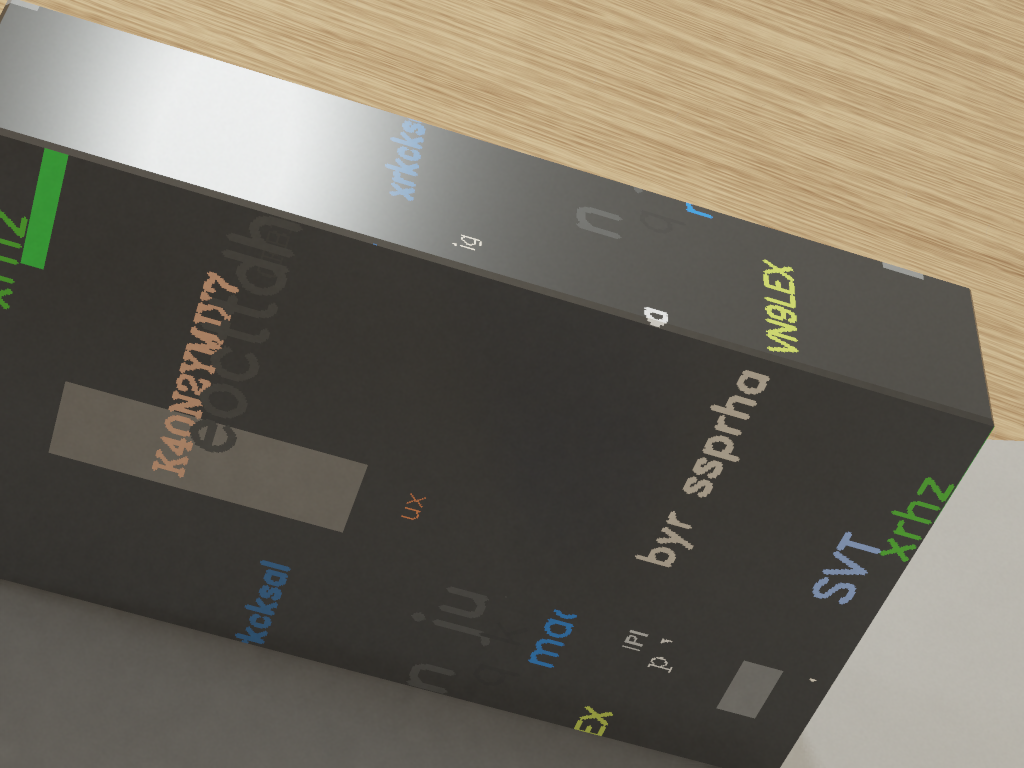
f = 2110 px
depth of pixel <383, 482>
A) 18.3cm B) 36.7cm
B) 36.7cm
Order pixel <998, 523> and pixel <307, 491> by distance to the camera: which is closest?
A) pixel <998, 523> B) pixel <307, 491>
B) pixel <307, 491>
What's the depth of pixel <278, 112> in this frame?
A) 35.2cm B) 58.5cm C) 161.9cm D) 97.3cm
A) 35.2cm
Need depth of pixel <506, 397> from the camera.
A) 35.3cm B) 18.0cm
A) 35.3cm
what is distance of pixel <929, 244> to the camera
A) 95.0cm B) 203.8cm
B) 203.8cm
